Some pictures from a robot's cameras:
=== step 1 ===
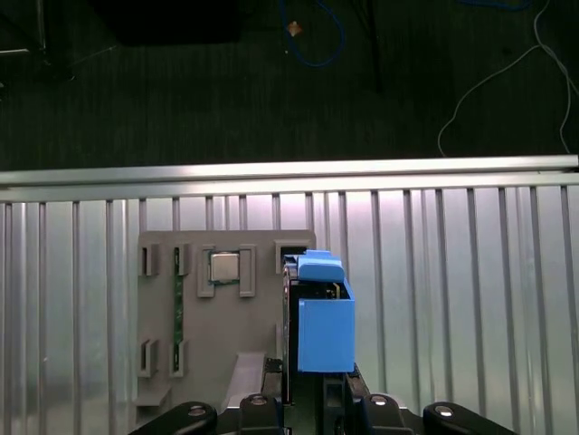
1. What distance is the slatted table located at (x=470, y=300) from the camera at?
429 millimetres.
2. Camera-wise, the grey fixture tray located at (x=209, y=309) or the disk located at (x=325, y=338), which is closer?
The disk.
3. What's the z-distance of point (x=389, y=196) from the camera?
432 millimetres.
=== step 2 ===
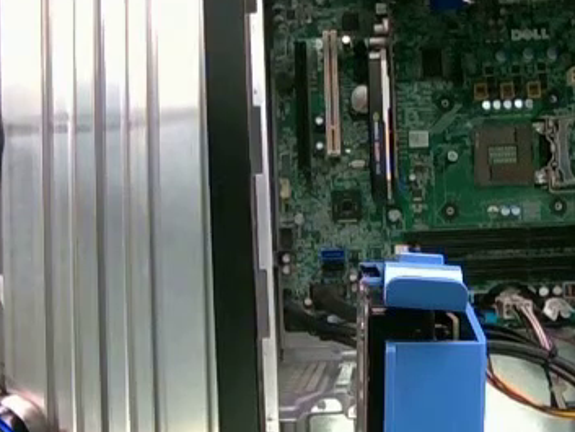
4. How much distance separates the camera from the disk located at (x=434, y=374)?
118 millimetres.
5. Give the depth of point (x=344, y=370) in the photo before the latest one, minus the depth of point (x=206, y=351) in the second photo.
-352 millimetres.
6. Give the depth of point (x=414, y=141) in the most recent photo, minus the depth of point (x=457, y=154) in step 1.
-830 millimetres.
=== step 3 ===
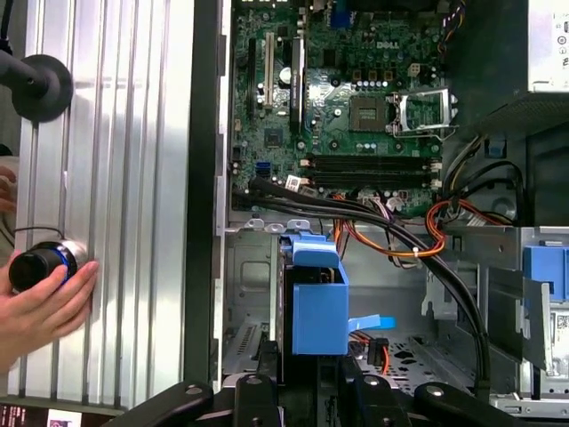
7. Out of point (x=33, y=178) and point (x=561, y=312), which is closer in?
Point (x=561, y=312).
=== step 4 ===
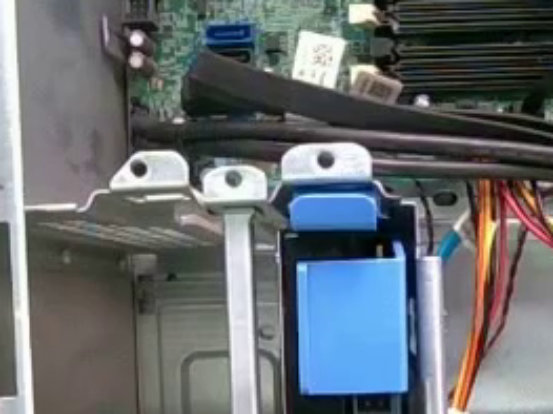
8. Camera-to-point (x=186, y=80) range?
286 millimetres.
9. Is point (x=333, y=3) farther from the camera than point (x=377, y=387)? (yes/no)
Yes.
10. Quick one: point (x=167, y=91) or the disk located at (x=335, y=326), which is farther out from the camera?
Point (x=167, y=91).
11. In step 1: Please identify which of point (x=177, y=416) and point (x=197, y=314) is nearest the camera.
Point (x=177, y=416).
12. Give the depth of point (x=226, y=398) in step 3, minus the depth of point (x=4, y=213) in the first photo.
-307 millimetres.
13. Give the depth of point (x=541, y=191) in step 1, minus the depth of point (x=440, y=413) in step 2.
320 millimetres.
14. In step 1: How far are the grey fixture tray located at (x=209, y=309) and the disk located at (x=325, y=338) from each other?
311 millimetres.
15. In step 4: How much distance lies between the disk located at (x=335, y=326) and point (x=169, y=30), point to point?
185 millimetres.
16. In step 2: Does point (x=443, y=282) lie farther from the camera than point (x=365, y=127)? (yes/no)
No.
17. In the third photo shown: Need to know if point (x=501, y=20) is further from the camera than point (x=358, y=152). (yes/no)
No.
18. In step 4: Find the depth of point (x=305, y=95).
238 millimetres.
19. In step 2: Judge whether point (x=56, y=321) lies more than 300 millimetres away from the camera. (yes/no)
Yes.
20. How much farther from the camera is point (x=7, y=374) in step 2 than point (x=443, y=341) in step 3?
105 millimetres.
